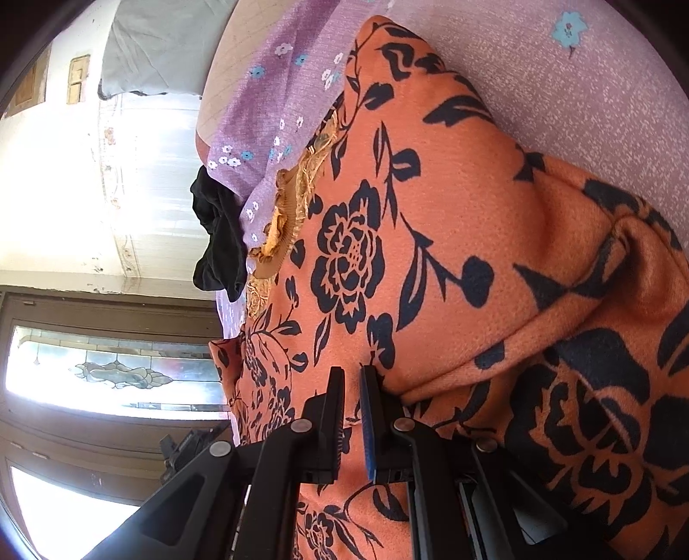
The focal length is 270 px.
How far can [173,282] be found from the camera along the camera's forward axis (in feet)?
3.705

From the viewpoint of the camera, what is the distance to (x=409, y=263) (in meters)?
0.090

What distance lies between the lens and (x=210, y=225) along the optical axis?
63.5 cm

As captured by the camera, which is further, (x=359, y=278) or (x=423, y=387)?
(x=359, y=278)

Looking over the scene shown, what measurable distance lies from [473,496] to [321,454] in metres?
0.049

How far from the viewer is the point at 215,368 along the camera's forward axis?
107.4 cm

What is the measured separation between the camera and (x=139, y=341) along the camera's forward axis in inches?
36.67

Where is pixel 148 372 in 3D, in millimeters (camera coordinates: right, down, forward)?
(-897, 318, 901)

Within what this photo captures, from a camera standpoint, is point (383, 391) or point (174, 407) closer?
point (383, 391)

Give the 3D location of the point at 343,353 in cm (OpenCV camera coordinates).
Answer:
(-0.2, 2.6, 13.2)

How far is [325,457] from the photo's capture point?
69 mm

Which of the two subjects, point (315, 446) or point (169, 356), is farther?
point (169, 356)

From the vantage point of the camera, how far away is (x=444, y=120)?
0.067 metres

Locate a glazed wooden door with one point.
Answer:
[112,371]

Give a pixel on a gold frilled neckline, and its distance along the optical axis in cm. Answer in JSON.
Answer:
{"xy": [284, 224], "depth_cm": 24.4}

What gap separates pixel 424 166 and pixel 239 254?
0.498 metres

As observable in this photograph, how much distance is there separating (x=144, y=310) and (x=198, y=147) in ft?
3.107

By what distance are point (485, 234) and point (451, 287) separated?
19mm

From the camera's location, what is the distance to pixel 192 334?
108.6 cm
